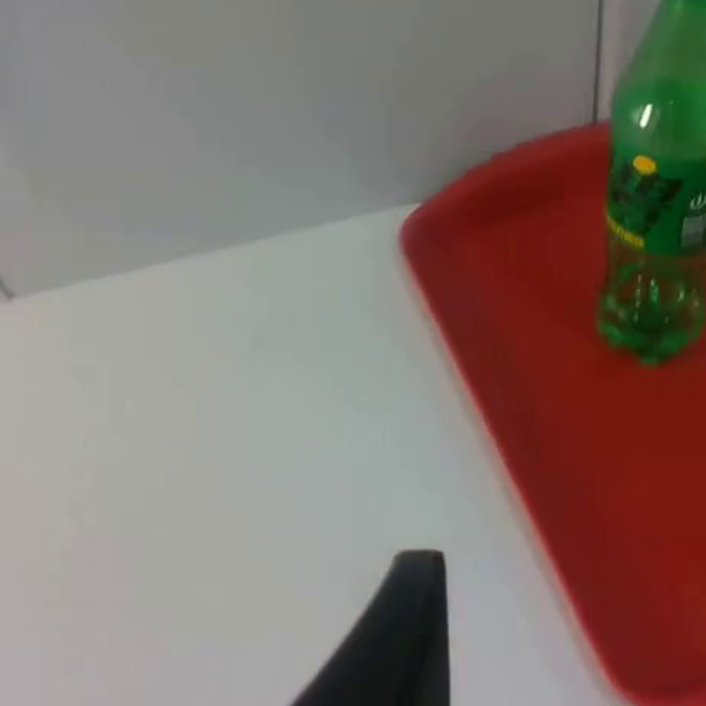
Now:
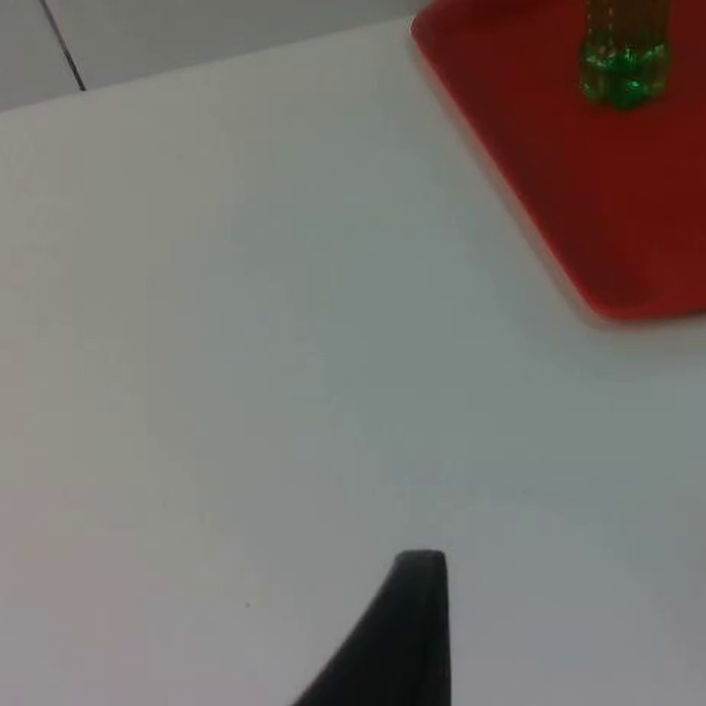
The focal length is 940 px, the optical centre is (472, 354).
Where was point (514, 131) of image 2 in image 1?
[519, 388]
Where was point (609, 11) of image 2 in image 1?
[639, 269]
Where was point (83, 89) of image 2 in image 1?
[9, 297]
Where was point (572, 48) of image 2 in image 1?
[590, 264]
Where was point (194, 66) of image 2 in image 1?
[142, 266]
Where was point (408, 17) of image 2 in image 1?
[397, 205]
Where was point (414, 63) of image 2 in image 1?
[402, 275]
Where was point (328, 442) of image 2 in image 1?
out of view
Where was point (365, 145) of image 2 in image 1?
[339, 396]
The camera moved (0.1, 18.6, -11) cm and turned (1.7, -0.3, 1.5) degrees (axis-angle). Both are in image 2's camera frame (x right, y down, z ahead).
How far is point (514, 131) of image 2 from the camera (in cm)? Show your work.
In image 1: (519, 388)
Lens distortion: small
Without the rotation = (519, 388) rotated by (-1.7, 0.3, -1.5) degrees = (525, 415)
Disparity in y = 415 − 131 = 284 px
Pixels from centre = 415 − 354 = 61 px
Depth = (focal length × move down − pixels from centre × move ahead) ÷ disparity = (940 × 18.6 − 61 × (-11)) ÷ 284 = (17484 − (-671)) ÷ 284 = 18155 ÷ 284 = 63.9 cm
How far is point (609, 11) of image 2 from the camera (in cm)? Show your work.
In image 1: (639, 269)
Lens distortion: small
Without the rotation = (639, 269) rotated by (-1.7, 0.3, -1.5) degrees = (642, 293)
Disparity in y = 293 − 11 = 282 px
Pixels from centre = 293 − 354 = -61 px
Depth = (focal length × move down − pixels from centre × move ahead) ÷ disparity = (940 × 18.6 − (-61) × (-11)) ÷ 282 = (17484 − 671) ÷ 282 = 16813 ÷ 282 = 59.6 cm
